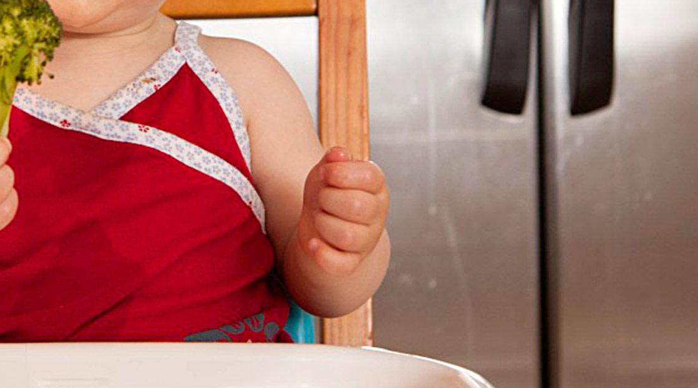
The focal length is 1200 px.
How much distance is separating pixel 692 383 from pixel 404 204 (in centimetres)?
41

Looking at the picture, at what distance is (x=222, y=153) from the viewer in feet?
3.06

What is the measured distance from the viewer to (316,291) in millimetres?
882

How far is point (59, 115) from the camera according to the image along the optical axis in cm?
90

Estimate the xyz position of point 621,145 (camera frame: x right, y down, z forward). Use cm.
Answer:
(33, -6, 147)

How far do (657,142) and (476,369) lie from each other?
35 centimetres

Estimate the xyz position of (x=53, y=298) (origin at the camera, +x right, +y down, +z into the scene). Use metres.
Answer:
(-0.21, 0.07, 0.83)

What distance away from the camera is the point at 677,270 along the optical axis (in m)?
1.49

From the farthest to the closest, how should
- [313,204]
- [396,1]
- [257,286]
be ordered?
[396,1]
[257,286]
[313,204]

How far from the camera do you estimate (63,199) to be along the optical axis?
87cm

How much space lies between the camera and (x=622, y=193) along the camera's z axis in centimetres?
148

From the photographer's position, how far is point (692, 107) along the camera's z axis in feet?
4.88

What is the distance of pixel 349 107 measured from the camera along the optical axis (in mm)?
1002

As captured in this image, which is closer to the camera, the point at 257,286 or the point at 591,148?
the point at 257,286

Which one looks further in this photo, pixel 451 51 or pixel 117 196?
pixel 451 51

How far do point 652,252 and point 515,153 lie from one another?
0.67 feet

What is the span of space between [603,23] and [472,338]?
0.40 m

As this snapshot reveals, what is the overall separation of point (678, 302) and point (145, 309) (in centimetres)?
85

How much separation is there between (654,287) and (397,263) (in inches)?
12.4

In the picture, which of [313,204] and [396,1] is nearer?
[313,204]

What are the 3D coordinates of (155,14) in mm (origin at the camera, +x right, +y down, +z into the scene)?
(-161, -149, 982)

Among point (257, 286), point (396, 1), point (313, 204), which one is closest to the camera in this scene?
point (313, 204)

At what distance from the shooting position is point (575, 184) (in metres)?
1.47
